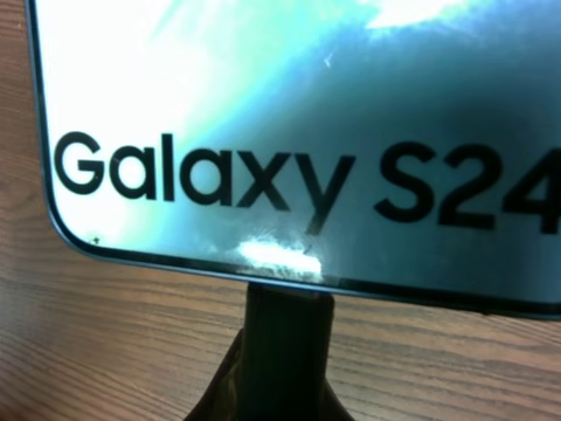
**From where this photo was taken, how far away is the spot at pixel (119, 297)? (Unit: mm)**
296

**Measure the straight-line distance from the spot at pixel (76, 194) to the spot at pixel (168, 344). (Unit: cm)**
25.8

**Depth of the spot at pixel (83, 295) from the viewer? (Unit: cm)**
30.4

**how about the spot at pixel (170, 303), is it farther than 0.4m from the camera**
Nope

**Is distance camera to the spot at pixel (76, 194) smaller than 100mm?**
Yep

